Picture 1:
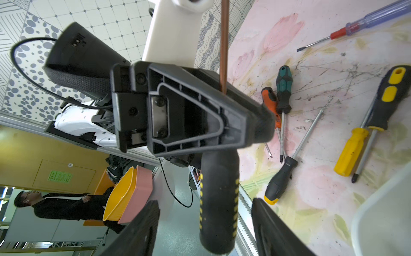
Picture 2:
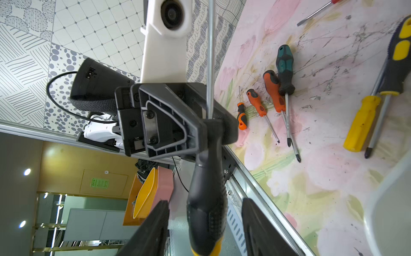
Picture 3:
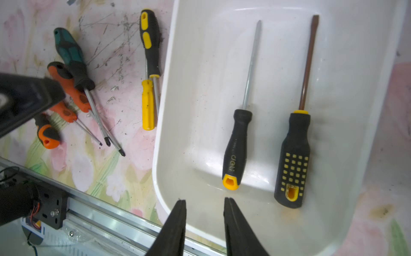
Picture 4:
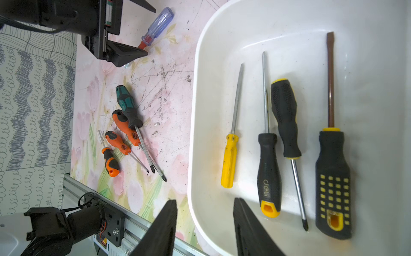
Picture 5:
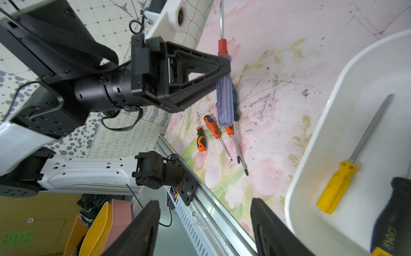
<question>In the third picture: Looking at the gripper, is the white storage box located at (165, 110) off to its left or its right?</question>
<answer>left</answer>
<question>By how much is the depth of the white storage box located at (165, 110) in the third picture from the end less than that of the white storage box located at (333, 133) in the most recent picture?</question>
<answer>0.050 m</answer>
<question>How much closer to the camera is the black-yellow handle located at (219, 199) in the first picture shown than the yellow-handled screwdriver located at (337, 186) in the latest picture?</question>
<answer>0.100 m</answer>
